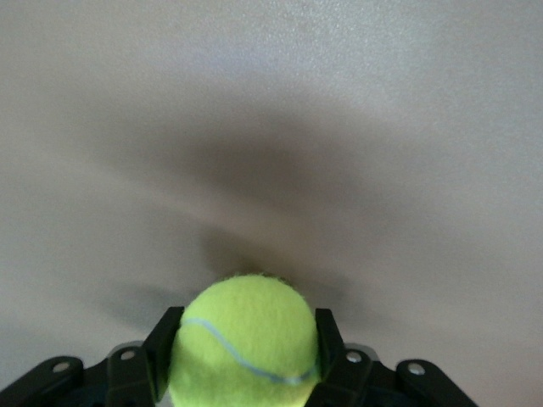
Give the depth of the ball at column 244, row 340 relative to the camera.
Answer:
Relative to the camera, the ball at column 244, row 340 sits at a depth of 12.2 cm.
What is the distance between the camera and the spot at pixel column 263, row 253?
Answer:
Looking through the camera, the spot at pixel column 263, row 253 is about 15.9 cm away.
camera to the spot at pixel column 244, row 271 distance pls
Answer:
The distance from the camera to the spot at pixel column 244, row 271 is 16.3 cm.
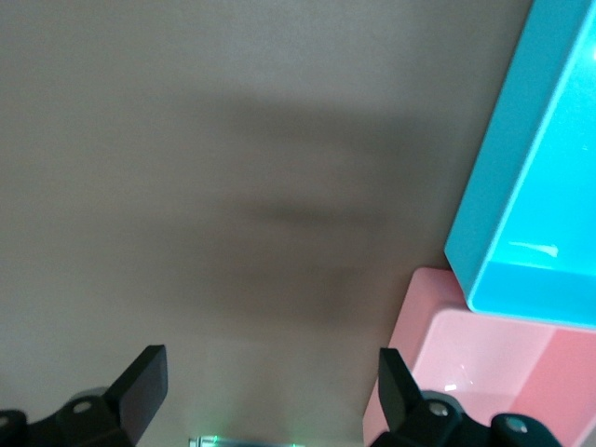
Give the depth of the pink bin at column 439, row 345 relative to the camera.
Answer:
Relative to the camera, the pink bin at column 439, row 345 sits at a depth of 50.2 cm.
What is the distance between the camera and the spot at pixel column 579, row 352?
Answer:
Looking through the camera, the spot at pixel column 579, row 352 is about 45.4 cm away.
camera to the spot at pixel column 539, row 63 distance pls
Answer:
The distance from the camera to the spot at pixel column 539, row 63 is 30.5 cm.
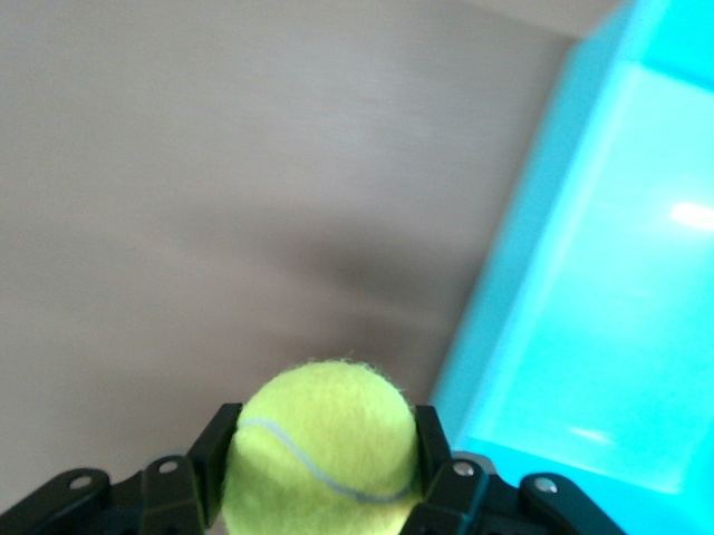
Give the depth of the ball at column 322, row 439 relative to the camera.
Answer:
Relative to the camera, the ball at column 322, row 439 sits at a depth of 12.5 cm.
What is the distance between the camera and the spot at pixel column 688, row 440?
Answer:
Looking through the camera, the spot at pixel column 688, row 440 is about 34.6 cm away.
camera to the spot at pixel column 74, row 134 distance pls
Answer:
The distance from the camera to the spot at pixel column 74, row 134 is 30.1 cm.
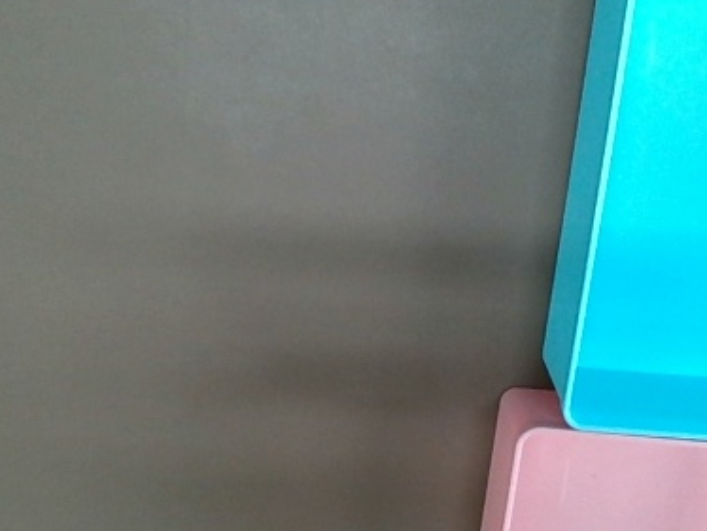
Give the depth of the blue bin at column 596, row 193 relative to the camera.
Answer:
Relative to the camera, the blue bin at column 596, row 193 sits at a depth of 44.9 cm.
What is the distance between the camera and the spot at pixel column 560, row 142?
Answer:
Looking through the camera, the spot at pixel column 560, row 142 is about 53.3 cm away.
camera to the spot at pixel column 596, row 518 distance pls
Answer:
The distance from the camera to the spot at pixel column 596, row 518 is 58.6 cm.
